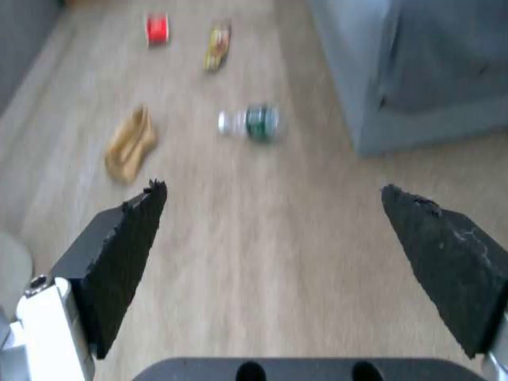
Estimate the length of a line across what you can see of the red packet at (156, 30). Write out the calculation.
True span ≈ 9.0 cm
Edge pixels: (145, 30), (168, 30)
Span in the image = 168 − 145 = 23 px
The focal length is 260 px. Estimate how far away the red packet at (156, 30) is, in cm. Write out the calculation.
Distance from the camera = focal length × true span ÷ span in the image = 260 × 9.0 ÷ 23 = 101.7 cm
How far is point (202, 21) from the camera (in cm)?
104.3
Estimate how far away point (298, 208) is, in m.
0.564
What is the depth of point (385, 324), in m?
0.432
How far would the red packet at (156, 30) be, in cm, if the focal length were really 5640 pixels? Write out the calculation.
Distance from the camera = focal length × true span ÷ span in the image = 5640 × 9.0 ÷ 23 = 2207.0 cm
